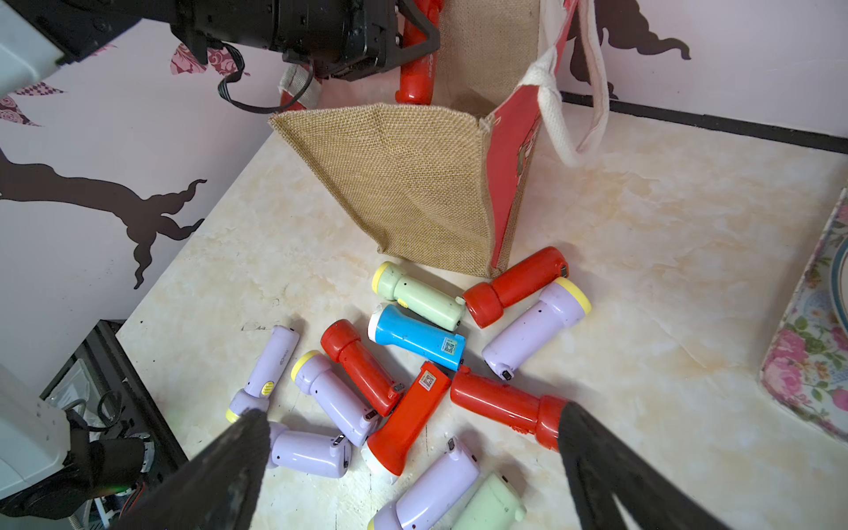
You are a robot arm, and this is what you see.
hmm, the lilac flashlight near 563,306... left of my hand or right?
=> right
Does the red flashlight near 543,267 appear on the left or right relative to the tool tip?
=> right
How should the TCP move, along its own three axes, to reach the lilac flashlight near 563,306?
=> right 155 mm, then down 96 mm, then forward 194 mm
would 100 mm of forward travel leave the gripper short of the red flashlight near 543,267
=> yes
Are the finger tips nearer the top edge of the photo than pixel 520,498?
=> yes
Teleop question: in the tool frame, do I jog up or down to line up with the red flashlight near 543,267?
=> down
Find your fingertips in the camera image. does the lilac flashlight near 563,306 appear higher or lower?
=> higher
